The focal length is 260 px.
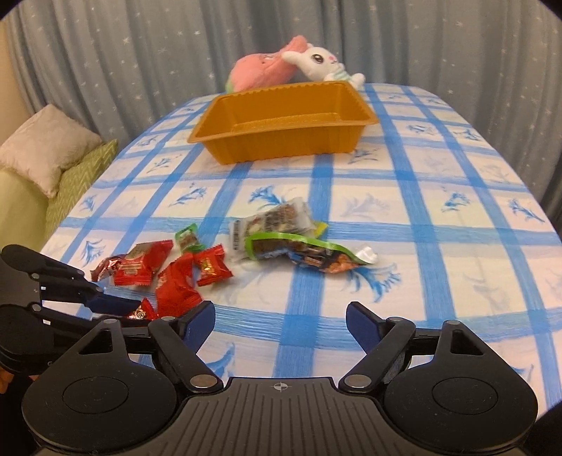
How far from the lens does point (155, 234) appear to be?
0.304 m

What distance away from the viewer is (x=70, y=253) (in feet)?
1.000

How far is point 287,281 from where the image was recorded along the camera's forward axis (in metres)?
0.232

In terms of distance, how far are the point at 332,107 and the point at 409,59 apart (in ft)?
1.601

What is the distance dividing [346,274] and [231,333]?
111 mm

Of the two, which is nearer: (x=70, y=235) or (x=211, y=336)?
(x=211, y=336)

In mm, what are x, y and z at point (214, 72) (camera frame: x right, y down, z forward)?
(-233, -597, 759)

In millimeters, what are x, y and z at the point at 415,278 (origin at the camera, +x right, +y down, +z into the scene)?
(121, 32, 212)

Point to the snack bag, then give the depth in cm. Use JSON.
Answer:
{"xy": [306, 251], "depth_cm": 22.0}

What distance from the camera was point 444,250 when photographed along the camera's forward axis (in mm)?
226

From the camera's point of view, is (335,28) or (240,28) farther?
(240,28)

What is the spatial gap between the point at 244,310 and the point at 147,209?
232mm

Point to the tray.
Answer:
(285,119)

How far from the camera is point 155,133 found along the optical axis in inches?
22.49

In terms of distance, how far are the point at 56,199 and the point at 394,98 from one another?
1238mm

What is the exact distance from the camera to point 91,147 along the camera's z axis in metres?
0.944

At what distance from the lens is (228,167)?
390mm

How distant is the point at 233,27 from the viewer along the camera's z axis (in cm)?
63.5
